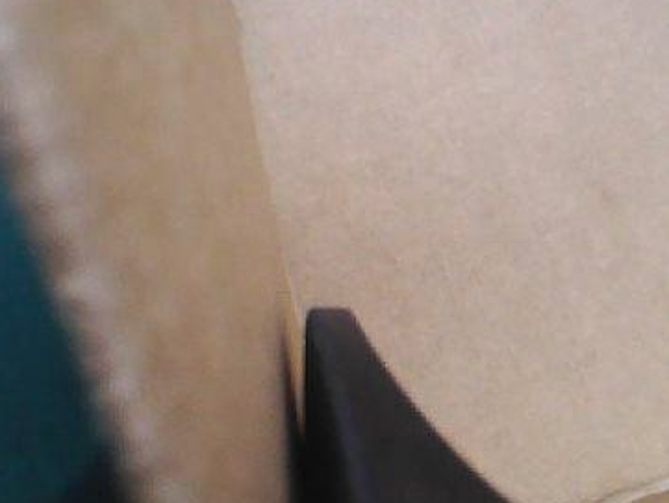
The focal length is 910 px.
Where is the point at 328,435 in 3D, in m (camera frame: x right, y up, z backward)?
(-0.001, -0.018, -0.092)

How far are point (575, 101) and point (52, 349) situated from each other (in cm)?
10.5

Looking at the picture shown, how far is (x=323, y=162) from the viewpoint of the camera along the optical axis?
0.166 metres

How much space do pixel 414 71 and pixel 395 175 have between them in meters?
0.019

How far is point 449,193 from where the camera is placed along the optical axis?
0.171 meters

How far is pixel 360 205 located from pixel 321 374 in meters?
0.072

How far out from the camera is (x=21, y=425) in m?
0.169

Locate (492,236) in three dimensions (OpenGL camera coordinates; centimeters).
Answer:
(2.9, 0.3, -17.4)

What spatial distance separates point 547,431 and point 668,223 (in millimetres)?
45

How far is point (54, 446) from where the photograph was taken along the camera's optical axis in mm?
170

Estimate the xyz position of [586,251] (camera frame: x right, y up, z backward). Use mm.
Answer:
(47, 0, -177)

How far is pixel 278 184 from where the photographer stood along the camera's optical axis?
16.7 centimetres

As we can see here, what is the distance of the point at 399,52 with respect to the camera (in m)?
0.163

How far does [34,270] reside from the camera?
16.2 cm

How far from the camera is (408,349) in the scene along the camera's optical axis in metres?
0.175

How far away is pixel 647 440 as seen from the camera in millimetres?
188

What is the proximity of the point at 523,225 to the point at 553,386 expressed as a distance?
1.25 inches
